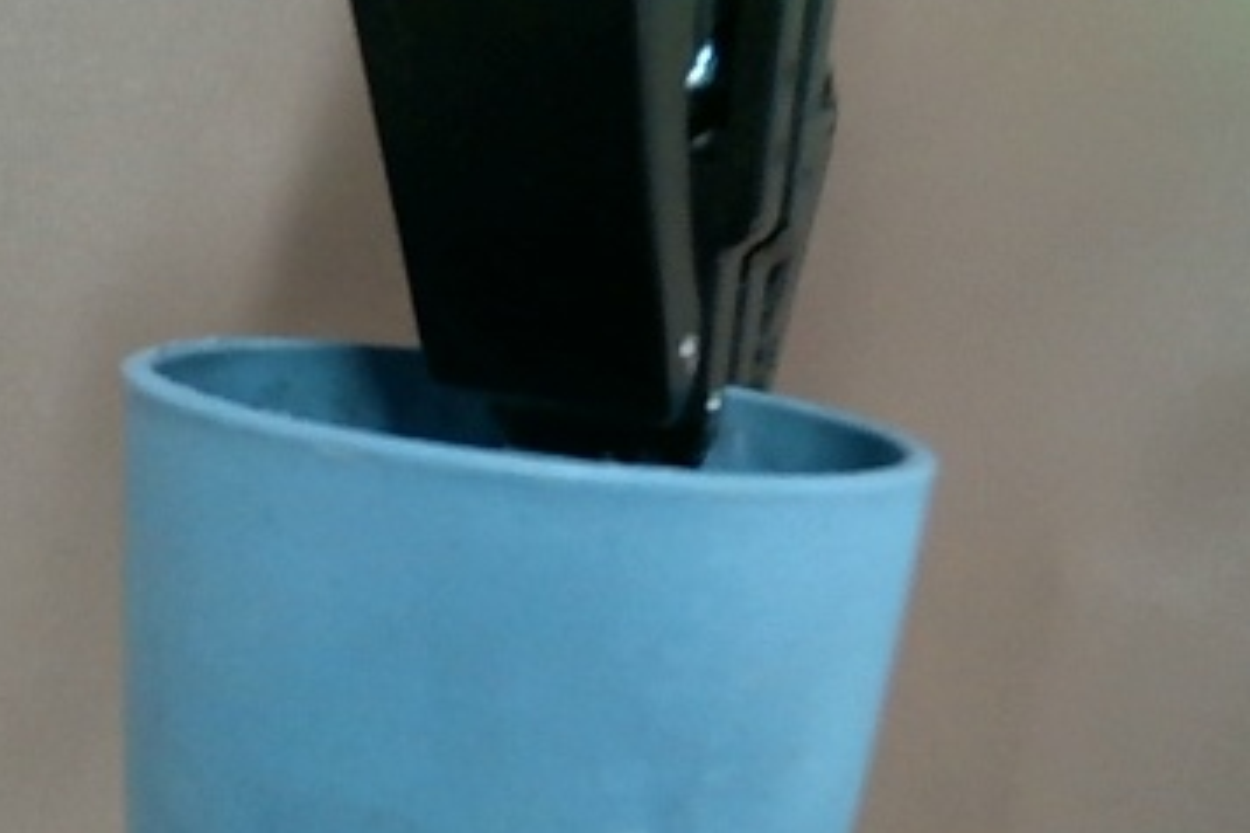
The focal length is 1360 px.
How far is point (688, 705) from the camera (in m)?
0.118
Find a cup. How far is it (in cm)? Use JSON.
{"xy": [505, 729], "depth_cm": 11.5}
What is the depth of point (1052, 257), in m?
0.546
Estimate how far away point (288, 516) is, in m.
0.113
